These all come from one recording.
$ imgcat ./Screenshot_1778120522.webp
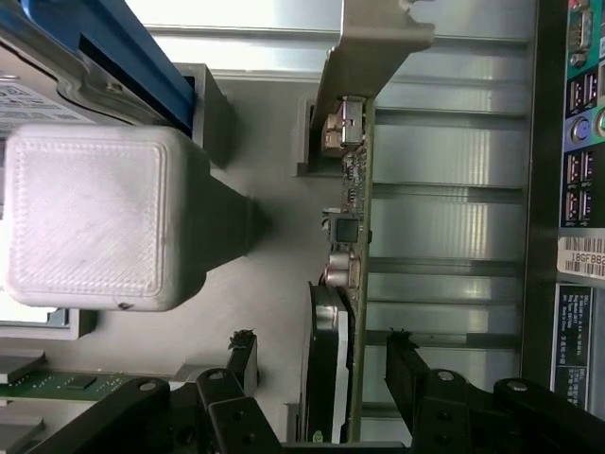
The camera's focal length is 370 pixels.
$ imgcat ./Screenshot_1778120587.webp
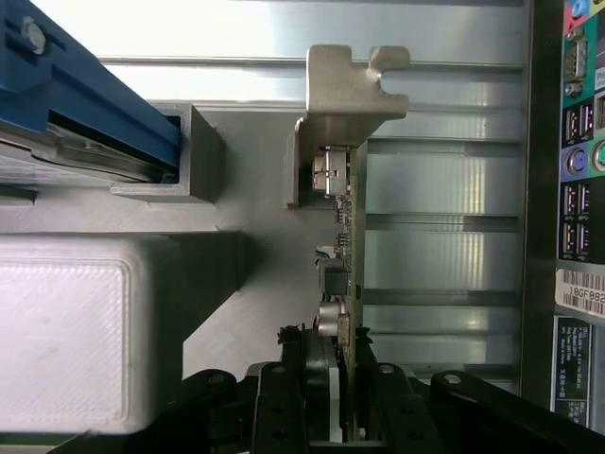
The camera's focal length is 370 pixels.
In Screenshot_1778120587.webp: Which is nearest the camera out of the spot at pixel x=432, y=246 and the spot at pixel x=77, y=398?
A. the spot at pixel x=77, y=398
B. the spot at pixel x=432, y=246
A. the spot at pixel x=77, y=398
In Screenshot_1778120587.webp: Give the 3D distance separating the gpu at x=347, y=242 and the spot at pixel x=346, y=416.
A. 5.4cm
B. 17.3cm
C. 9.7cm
A. 5.4cm
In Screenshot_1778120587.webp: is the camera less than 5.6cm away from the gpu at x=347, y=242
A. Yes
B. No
B. No
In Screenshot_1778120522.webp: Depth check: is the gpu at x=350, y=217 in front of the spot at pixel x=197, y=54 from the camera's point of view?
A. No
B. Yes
B. Yes
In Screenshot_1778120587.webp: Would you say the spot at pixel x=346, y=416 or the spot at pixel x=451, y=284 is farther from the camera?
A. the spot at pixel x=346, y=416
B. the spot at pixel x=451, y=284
B. the spot at pixel x=451, y=284
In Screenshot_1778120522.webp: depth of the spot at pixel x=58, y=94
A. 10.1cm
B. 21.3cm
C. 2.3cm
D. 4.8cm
A. 10.1cm
